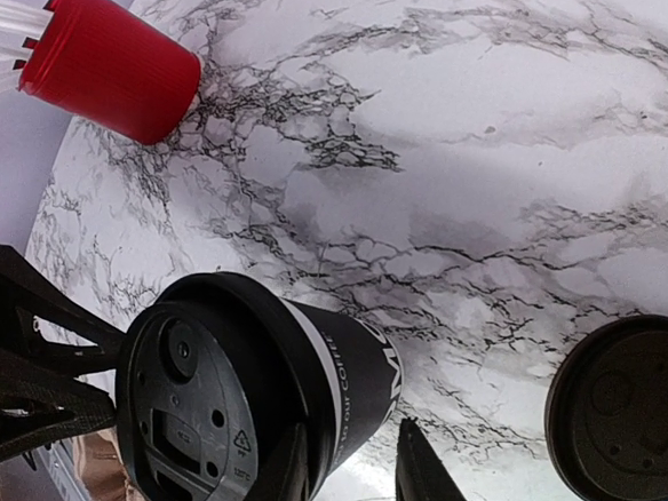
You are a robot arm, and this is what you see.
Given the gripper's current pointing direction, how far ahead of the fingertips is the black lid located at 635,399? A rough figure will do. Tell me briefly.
Looks like 2 centimetres.
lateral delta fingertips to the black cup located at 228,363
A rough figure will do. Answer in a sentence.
I'd say 3 centimetres to the left.
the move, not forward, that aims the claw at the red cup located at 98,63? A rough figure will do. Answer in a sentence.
Move the gripper 20 centimetres to the left and 11 centimetres up.
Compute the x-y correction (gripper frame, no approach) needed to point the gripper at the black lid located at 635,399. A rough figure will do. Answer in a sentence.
To center the black lid located at 635,399 on the tool axis, the gripper moves 12 centimetres to the right and 2 centimetres down.
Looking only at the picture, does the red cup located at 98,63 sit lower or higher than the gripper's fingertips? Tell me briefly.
In the picture, the red cup located at 98,63 appears higher than the gripper's fingertips.
